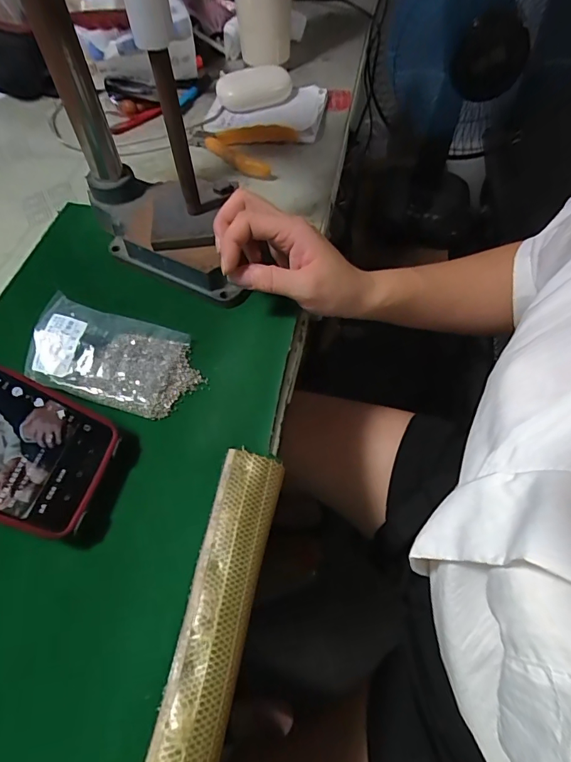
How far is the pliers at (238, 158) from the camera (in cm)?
52.2
